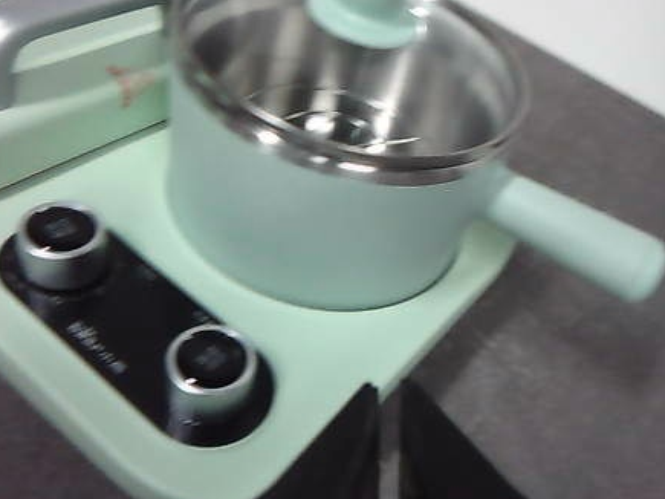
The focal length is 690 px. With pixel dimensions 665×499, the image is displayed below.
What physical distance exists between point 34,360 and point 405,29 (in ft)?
0.64

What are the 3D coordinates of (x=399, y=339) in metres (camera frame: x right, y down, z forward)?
(0.030, 0.041, 0.311)

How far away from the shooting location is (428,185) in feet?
0.87

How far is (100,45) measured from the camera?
346mm

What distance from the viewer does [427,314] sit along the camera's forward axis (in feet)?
1.06

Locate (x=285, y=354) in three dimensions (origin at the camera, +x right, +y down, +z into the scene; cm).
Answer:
(-2.0, 4.4, 29.4)

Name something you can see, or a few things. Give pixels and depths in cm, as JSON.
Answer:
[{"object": "steamer", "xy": [329, 167], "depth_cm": 25.5}]

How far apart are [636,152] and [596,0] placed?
0.16 m

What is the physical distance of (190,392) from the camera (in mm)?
252

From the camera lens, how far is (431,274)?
1.069 feet

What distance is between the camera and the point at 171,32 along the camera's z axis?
28.2 centimetres

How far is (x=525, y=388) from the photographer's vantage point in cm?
37.6

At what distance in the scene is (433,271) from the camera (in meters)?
0.33

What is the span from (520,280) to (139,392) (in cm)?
25.8

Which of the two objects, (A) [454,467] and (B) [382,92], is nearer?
(A) [454,467]

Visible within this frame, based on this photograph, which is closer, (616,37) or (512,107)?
(512,107)

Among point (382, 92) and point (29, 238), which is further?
point (382, 92)
